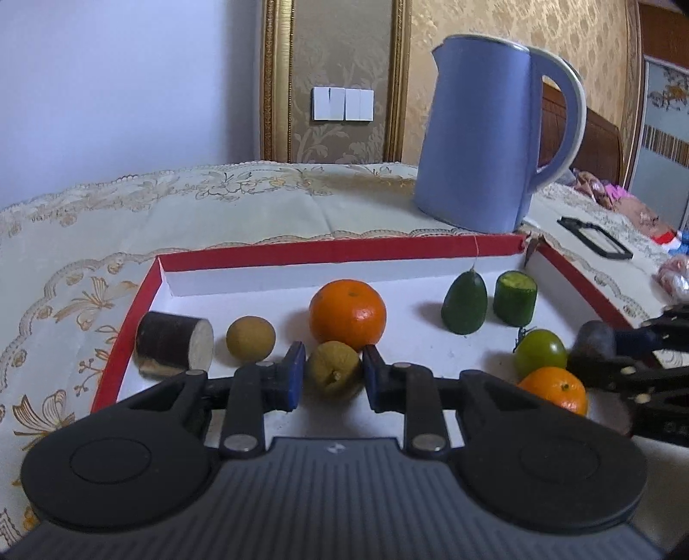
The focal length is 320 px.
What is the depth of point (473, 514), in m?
0.039
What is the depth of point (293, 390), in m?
0.101
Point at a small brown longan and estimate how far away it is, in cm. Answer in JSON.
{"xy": [251, 338], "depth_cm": 15.6}
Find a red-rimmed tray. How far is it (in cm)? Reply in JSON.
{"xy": [133, 312], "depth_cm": 15.4}
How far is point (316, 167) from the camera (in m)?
0.527
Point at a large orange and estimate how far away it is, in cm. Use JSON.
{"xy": [347, 315], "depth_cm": 16.1}
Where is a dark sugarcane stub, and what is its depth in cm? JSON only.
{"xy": [174, 345], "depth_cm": 13.4}
